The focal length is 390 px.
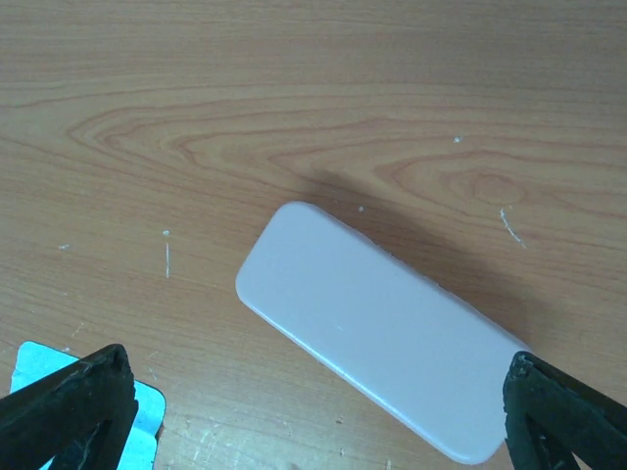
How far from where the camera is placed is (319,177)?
0.807 feet

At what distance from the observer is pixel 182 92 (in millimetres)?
272

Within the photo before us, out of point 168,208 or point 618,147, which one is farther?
point 168,208

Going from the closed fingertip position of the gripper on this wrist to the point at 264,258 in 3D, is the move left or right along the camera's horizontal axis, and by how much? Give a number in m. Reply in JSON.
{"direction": "left", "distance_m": 0.030}

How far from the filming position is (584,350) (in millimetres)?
207

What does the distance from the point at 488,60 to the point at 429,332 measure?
16.1cm

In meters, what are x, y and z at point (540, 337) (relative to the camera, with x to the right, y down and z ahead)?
(0.127, 0.058, 0.212)

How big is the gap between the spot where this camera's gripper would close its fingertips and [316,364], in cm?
15.5

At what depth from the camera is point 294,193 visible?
25.0cm

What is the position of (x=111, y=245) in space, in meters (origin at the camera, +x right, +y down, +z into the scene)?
(-0.150, 0.009, 0.282)

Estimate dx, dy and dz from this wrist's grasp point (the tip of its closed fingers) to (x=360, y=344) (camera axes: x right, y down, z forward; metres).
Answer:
(0.023, 0.026, 0.106)

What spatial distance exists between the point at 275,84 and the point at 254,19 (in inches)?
1.98

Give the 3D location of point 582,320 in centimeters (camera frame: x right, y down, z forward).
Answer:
(14.7, 4.8, 20.7)

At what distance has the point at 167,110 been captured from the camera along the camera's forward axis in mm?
275

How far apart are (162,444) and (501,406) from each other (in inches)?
8.76

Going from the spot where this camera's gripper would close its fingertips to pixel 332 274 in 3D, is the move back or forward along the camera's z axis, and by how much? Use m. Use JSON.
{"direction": "forward", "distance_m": 0.113}

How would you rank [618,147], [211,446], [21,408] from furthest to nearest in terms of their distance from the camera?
[211,446] > [618,147] > [21,408]

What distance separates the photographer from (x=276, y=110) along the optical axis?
0.836 ft

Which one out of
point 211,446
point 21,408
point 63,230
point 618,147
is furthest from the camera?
point 63,230

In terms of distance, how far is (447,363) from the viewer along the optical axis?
7.52 inches

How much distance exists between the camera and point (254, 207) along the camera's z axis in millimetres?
256

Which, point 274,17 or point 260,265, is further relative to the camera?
point 274,17

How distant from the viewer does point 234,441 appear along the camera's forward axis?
253mm

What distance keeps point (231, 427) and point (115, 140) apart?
22.2cm

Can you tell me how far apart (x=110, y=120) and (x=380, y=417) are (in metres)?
0.28

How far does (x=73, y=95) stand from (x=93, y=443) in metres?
0.30

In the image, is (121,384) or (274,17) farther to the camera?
(274,17)
